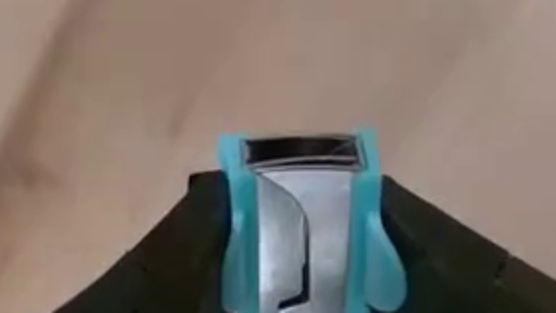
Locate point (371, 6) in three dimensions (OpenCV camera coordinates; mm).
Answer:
(20, -32, 135)

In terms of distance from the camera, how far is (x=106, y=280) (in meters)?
0.07

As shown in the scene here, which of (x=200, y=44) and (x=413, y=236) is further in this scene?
(x=200, y=44)

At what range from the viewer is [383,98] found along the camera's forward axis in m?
0.14

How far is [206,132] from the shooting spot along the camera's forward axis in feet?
0.47

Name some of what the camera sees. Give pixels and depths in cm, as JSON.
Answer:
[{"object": "small teal-and-metal stapler remover", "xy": [297, 256], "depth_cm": 9.5}]

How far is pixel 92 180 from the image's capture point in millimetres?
145

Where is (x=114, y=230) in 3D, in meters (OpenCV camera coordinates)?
(-0.038, 0.017, 0.150)

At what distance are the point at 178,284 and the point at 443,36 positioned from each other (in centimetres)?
9.2

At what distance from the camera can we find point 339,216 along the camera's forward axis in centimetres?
9.3

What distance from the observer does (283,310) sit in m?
0.10

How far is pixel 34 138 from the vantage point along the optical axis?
14.1 cm

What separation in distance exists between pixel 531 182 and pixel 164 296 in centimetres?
11.1

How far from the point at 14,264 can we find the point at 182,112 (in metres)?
0.06

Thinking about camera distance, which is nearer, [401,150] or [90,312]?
[90,312]

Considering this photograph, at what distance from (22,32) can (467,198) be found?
106mm

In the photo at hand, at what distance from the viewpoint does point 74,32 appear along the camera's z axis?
0.436ft

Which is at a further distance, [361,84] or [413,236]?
[361,84]
